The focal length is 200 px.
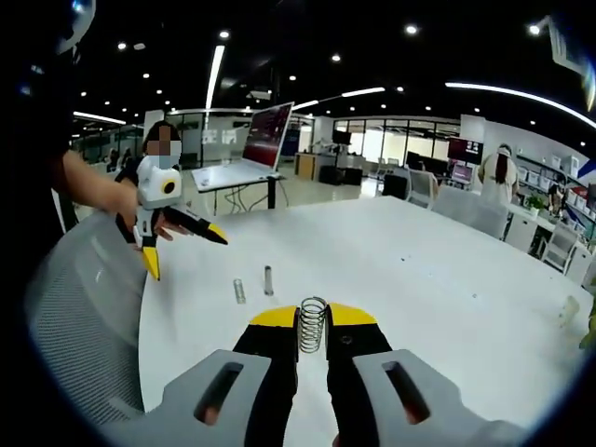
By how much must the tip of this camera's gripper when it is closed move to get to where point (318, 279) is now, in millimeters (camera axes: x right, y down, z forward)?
(22, 58, 255)

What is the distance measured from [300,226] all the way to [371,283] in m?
0.31

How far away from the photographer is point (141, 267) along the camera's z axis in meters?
0.32

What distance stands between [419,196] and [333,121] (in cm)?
396.3

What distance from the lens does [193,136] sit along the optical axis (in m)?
4.71

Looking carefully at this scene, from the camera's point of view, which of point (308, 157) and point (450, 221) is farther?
point (308, 157)

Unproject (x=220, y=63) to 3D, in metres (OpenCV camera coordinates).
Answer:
(-1.657, -3.016, 2.650)

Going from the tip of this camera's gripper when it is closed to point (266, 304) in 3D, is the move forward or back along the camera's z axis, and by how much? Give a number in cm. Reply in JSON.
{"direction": "forward", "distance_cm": 18.1}

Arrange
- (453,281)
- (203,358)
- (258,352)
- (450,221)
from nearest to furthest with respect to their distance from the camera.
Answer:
(258,352) < (203,358) < (453,281) < (450,221)

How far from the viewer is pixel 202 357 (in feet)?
0.61

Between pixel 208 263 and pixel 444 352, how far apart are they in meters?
0.49

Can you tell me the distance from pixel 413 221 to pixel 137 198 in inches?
35.63

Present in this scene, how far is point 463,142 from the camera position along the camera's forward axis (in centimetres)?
226.2

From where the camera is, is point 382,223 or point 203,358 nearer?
point 203,358

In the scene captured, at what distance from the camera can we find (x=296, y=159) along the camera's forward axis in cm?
533.1

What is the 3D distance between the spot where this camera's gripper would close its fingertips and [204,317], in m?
0.23

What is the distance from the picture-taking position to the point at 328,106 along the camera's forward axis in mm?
5047

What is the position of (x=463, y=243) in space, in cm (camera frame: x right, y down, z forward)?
(58.1, 8.8, 55.6)

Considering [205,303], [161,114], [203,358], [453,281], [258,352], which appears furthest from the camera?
[161,114]

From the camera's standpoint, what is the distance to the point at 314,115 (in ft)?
16.91

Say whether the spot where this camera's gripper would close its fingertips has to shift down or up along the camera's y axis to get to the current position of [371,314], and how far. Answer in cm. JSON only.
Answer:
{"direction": "down", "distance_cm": 9.7}

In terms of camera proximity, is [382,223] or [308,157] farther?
[308,157]

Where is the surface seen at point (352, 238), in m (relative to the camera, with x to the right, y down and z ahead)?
(0.135, 0.055, 0.563)

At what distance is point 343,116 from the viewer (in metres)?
5.16

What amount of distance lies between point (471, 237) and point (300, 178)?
5049 mm

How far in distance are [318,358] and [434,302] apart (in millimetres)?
255

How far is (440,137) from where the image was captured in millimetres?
4309
